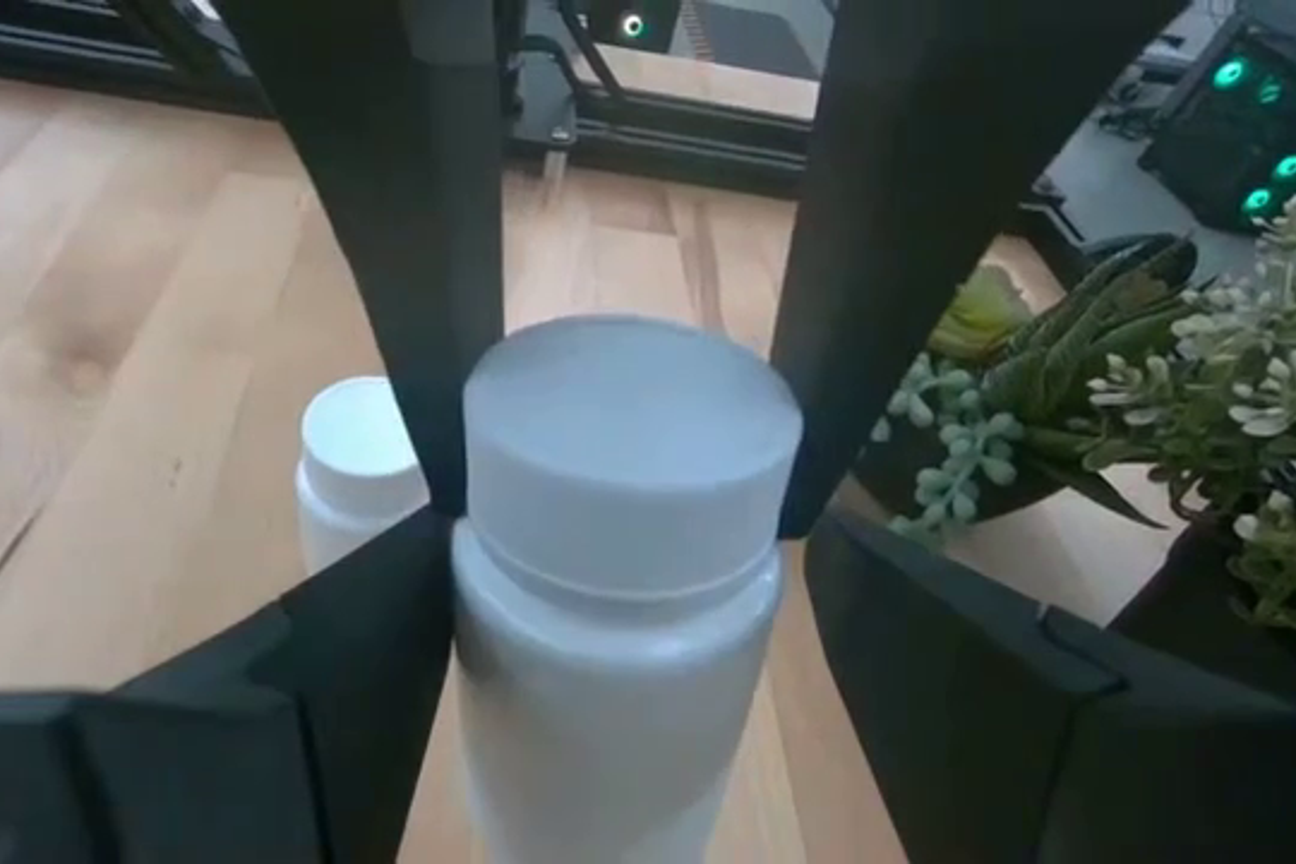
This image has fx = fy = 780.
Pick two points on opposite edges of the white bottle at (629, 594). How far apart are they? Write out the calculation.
True size ≈ 3.7 cm
Endpoints: (458, 582), (776, 605)
Size in the image = √((776 - 458)² + (605 - 582)²) = 319 px
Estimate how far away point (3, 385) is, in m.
0.28
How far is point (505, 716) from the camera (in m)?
0.09
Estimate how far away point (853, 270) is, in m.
0.08
